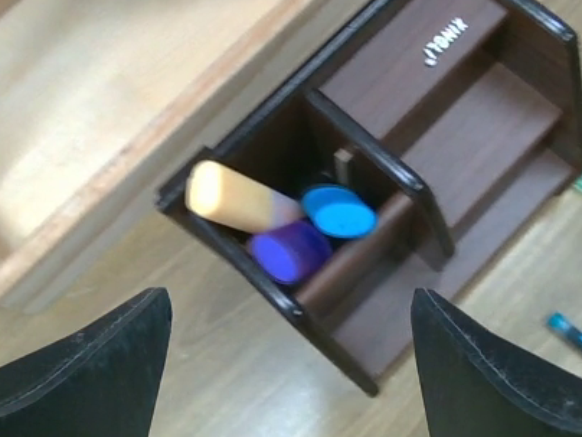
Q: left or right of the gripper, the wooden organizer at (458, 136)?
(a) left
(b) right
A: b
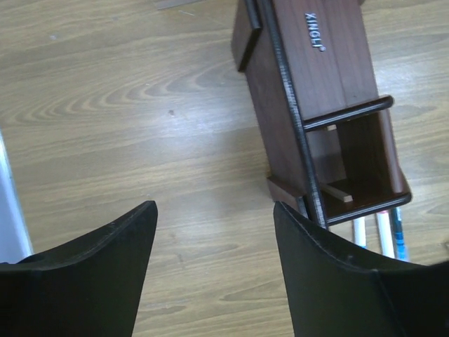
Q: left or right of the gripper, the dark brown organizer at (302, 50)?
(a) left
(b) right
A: b
